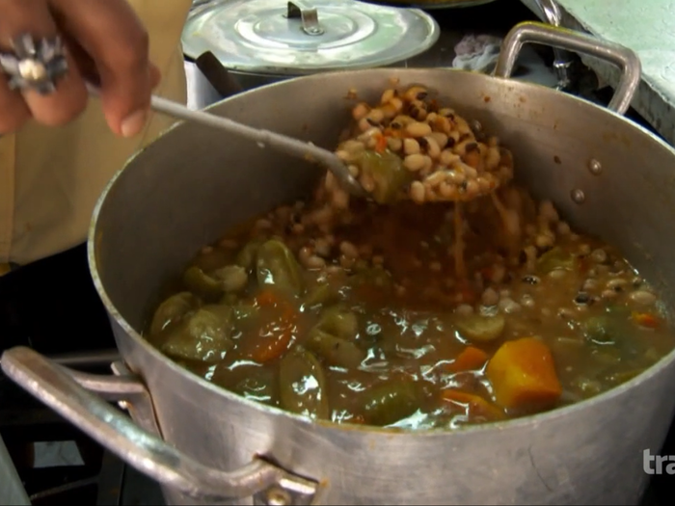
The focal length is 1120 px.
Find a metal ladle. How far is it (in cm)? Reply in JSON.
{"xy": [258, 138], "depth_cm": 77.9}
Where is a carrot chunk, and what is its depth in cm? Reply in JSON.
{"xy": [524, 375], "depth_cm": 74.5}
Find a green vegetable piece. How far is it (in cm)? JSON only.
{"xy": [202, 335], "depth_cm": 78.3}
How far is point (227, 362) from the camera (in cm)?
78.1
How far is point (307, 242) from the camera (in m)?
0.898
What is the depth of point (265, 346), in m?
0.790
